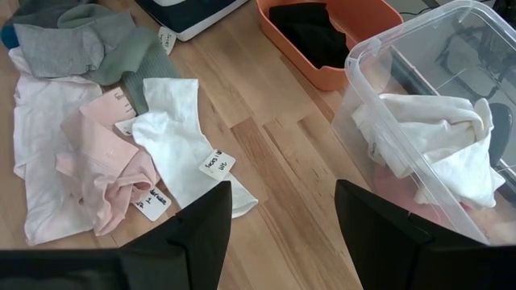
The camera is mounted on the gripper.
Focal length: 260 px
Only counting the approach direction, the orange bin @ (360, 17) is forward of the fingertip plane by 0.365 meters.
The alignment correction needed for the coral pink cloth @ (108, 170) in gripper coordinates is 0.199 meters left and 0.082 meters down.
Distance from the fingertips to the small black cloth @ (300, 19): 0.371 meters.
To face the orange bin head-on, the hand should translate 0.145 meters right and 0.103 meters up.
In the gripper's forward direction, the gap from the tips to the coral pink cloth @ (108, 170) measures 0.188 meters.
